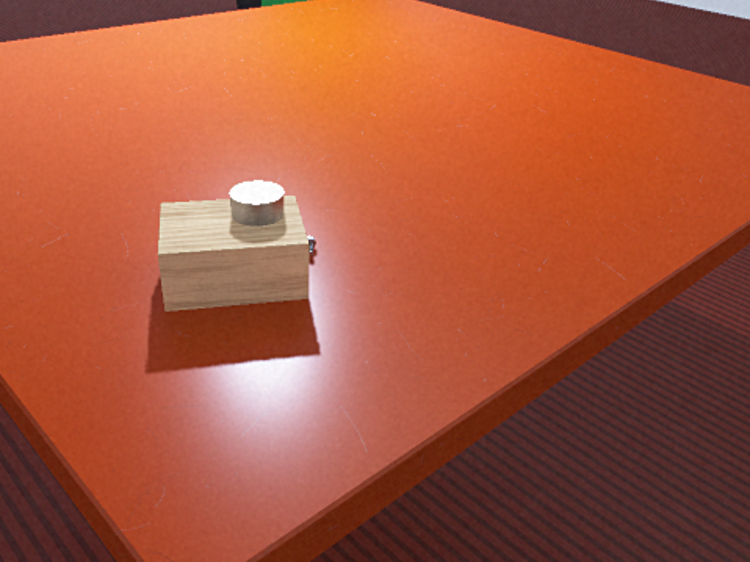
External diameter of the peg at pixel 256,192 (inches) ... 1.4
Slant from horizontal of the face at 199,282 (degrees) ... 90
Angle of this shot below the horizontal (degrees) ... 32
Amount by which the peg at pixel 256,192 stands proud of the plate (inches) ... 0.7
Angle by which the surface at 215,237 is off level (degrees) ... 0
